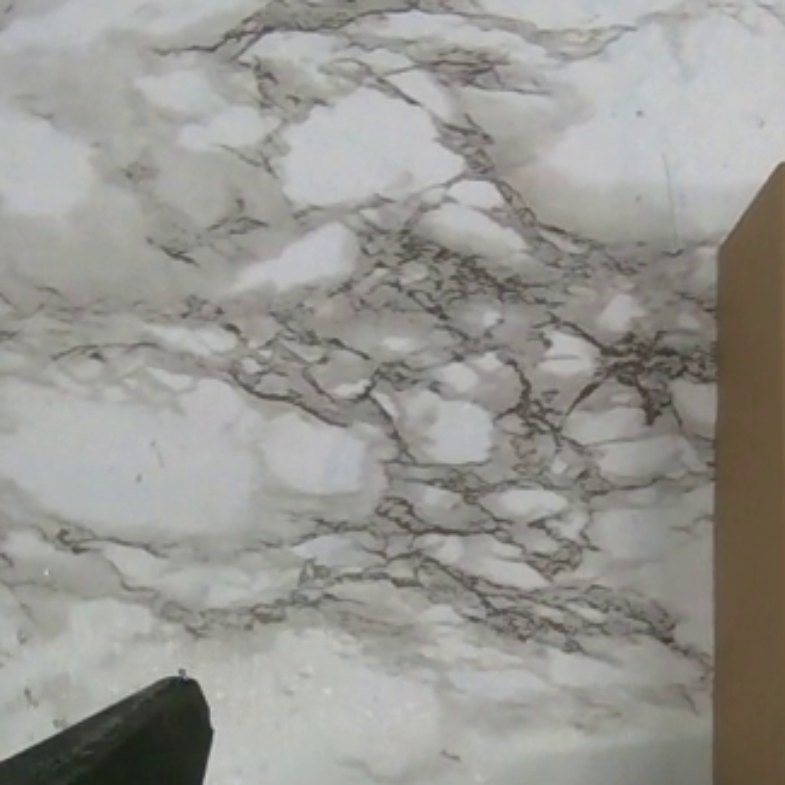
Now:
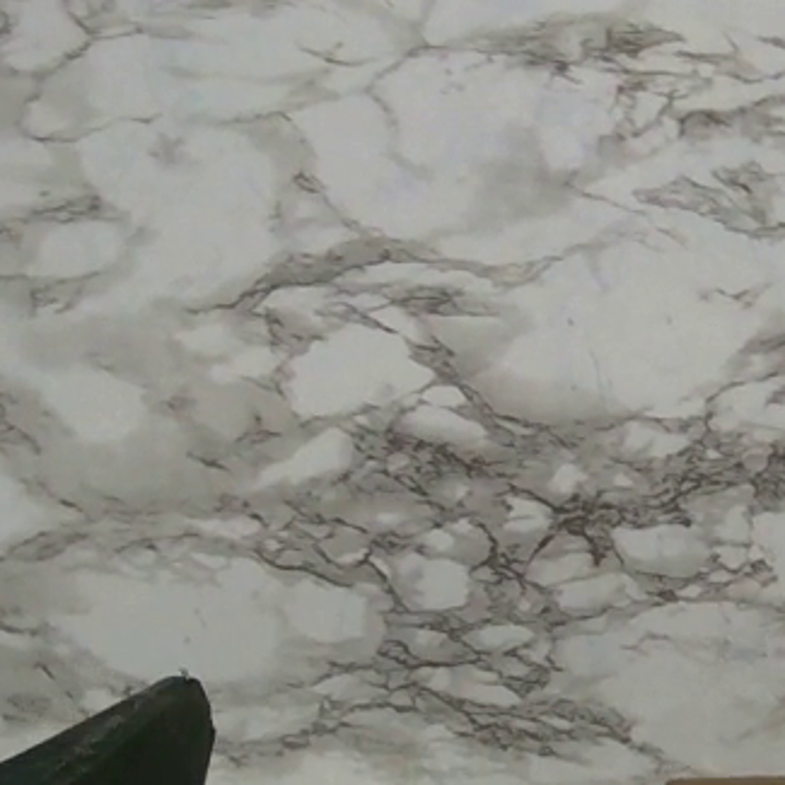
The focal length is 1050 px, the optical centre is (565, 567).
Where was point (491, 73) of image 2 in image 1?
out of view
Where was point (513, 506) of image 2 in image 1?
[553, 341]
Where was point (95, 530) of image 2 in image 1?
[26, 328]
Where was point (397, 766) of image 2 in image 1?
[391, 652]
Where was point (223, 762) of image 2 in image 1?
[178, 632]
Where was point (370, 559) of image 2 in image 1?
[373, 393]
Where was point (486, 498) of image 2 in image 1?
[520, 329]
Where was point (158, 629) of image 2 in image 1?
[103, 462]
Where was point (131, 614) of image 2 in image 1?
[69, 440]
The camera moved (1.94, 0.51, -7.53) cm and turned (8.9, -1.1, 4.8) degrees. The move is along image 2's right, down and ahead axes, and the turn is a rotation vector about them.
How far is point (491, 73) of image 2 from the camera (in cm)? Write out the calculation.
Match in image 1: out of view, so can't triangulate
Depth ≈ 49.0 cm
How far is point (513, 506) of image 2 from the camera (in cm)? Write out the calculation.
Match in image 1: (553, 341)
Lens distortion: small
Corrected for the turn = (553, 341) rotated by (-8.9, 1.1, -4.8) degrees = (561, 508)
Shift in x = 561 - 513 = 48 px
Pixels from centre = 561 - 565 = -4 px
Depth = (focal length × move right - pixels from centre × move ahead) / shift = (1050 × 1.94 - (-4) × (-7.53)) / 48 = (2037 - 30.12) / 48 = 2006.88 / 48 = 41.8 cm
